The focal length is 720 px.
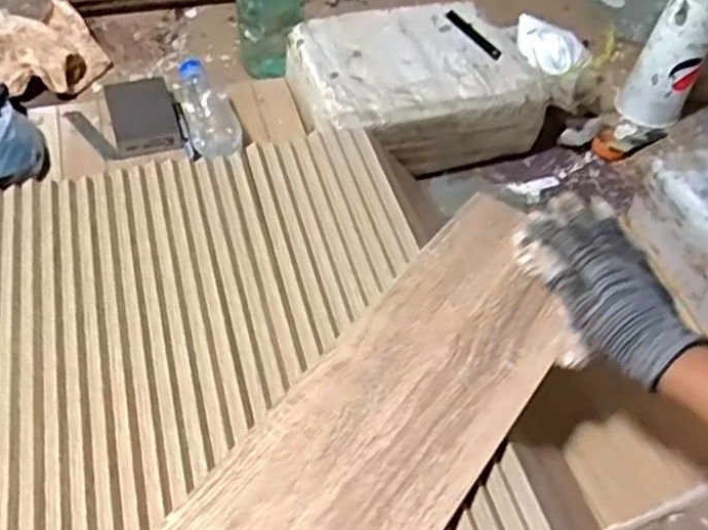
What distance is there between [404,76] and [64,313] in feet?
1.520

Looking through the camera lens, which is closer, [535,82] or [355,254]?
[355,254]

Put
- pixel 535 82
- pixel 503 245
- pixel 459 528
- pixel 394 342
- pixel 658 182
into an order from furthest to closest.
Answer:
pixel 535 82, pixel 658 182, pixel 503 245, pixel 394 342, pixel 459 528

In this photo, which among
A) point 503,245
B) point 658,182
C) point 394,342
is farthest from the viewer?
point 658,182

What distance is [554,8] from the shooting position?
112.8 centimetres

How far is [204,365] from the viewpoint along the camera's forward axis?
1.711ft

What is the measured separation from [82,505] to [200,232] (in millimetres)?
248

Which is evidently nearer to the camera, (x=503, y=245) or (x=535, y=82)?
(x=503, y=245)

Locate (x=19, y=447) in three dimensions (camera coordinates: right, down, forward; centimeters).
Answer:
(-21.8, 11.9, 46.7)

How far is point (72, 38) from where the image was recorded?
94.4cm

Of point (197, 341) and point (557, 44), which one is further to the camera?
point (557, 44)

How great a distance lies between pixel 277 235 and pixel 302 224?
1.05 inches

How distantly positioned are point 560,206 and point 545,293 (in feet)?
0.307

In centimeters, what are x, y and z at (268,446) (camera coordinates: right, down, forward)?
(-5.4, 11.7, 45.8)

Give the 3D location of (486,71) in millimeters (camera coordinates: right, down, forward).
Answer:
(153, -225, 837)

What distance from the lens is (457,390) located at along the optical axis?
498mm

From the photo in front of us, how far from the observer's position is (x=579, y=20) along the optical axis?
1.157m

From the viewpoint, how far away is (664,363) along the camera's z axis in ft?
1.580

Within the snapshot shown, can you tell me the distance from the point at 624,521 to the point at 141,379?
0.398 meters

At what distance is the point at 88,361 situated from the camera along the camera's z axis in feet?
1.695

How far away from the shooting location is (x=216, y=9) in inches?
39.84

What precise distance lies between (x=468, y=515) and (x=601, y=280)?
0.640 feet

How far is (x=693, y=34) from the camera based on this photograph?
0.866 m
